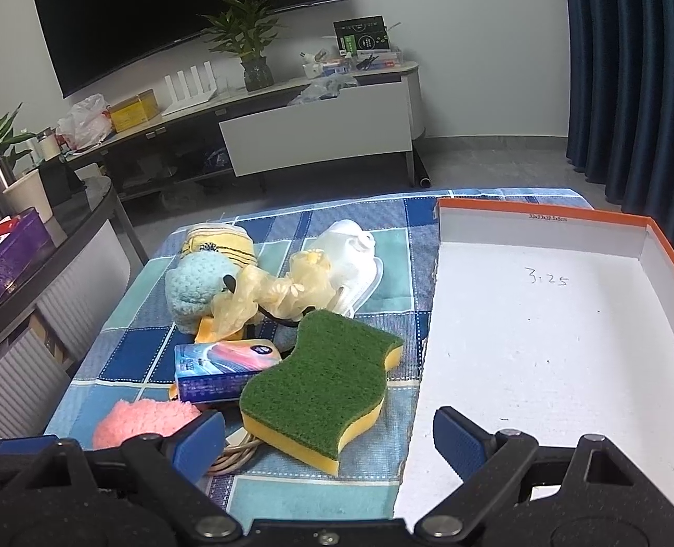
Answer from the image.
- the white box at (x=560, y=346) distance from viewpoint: 25.1 centimeters
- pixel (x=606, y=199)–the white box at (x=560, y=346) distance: 128.6 centimeters
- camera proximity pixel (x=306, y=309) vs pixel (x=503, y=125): Pixel (x=306, y=309)
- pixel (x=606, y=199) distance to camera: 117.0 centimeters
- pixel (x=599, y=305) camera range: 27.5 centimeters
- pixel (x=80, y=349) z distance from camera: 57.0 centimeters
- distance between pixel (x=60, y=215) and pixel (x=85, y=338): 25.6 centimeters
